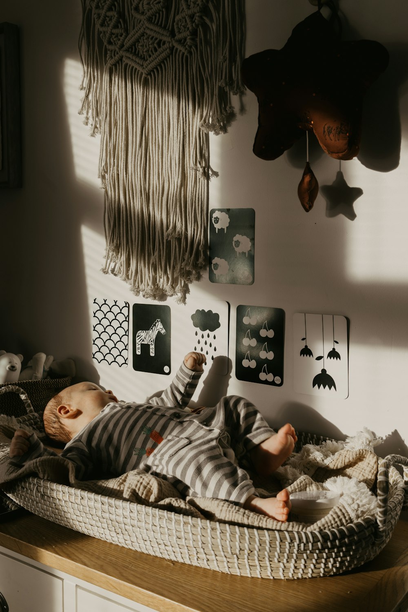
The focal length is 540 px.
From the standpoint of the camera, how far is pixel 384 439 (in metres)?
1.26

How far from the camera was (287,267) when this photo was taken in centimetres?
138

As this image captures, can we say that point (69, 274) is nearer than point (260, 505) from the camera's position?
No

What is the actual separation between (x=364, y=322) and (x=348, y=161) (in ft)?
1.24

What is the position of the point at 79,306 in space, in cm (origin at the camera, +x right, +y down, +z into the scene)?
(-41, 0, 180)

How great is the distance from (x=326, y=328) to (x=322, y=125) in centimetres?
47

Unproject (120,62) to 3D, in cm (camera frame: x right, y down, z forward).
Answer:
(-24, -71, 159)

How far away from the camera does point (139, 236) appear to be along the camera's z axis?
160cm

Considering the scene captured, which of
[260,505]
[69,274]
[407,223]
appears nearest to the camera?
[260,505]

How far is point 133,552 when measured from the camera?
0.99 m

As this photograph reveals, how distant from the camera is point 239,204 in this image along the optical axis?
1.44m

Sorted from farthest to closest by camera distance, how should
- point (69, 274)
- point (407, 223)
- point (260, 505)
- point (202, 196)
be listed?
point (69, 274) > point (202, 196) > point (407, 223) > point (260, 505)

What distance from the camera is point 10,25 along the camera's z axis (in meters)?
1.81

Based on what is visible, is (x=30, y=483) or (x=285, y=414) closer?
(x=30, y=483)

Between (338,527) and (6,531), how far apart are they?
0.64 meters

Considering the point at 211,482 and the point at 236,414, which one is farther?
the point at 236,414

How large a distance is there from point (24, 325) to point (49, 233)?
1.17 feet

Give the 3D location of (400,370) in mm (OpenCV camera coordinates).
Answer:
(447, 147, 1232)

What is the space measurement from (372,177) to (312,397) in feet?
1.80

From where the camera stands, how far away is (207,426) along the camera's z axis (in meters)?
1.28

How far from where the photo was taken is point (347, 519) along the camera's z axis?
92cm

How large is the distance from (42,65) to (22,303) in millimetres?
811

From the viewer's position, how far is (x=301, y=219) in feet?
4.42
